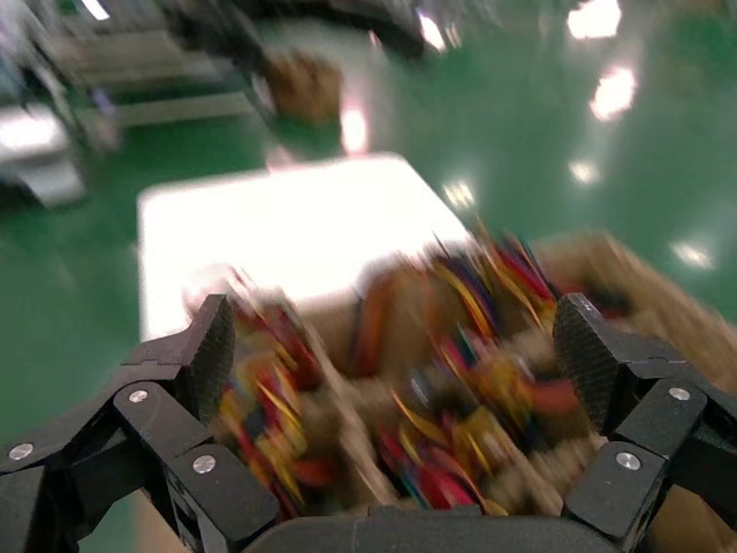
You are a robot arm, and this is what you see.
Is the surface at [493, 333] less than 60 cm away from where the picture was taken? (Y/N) Y
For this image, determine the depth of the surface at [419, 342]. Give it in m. 0.420 m
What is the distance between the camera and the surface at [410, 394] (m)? 0.342 m
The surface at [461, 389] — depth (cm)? 34.2 cm
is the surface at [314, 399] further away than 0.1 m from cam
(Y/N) Y
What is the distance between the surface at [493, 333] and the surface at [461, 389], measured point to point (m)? 0.084 m
